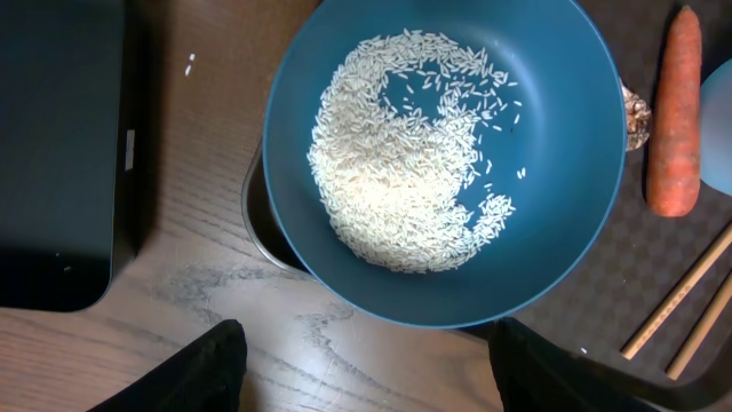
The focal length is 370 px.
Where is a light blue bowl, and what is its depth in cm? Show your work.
Location: (538, 34)
Endpoints: (264, 164), (622, 164)
Span in the image = 622 - 264 = 358 px
Actual span ≈ 19.8 cm
Distance from the camera = focal length * actual span / span in the image = 370 * 19.8 / 358 = 20.5 cm
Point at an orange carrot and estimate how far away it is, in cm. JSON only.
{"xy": [671, 188], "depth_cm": 25.1}
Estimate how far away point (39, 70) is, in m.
0.213
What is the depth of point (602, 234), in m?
0.272
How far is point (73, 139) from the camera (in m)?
0.221
